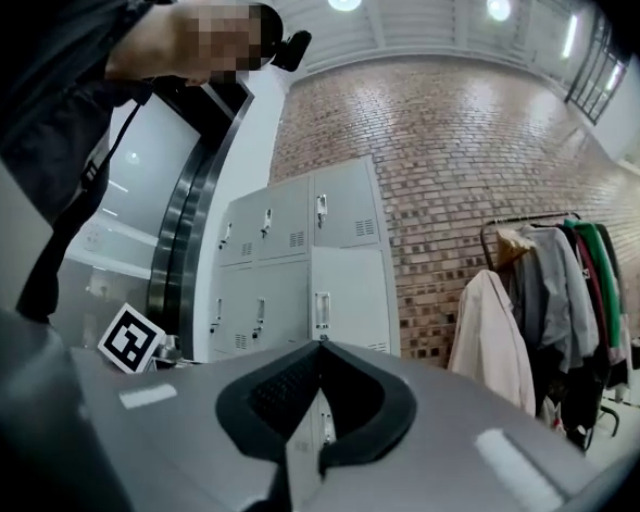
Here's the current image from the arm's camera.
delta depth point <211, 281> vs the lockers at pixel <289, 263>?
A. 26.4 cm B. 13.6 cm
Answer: B.
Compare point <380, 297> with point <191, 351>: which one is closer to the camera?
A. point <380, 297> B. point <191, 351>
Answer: A.
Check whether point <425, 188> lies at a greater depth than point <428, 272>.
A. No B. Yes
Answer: B.
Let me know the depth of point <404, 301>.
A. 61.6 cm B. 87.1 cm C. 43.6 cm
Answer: B.
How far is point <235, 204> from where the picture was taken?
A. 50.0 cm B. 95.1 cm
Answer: B.
